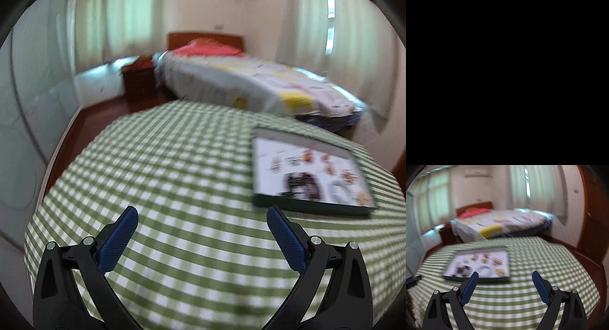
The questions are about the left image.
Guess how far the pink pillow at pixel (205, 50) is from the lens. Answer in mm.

1642 mm

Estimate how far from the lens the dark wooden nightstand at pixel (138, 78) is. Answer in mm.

1651 mm

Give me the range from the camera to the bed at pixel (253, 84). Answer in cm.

57.5 cm

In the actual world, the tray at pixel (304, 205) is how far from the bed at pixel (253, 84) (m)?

0.549 m

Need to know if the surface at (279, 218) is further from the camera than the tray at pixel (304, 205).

no

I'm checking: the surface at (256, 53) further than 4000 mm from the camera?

no

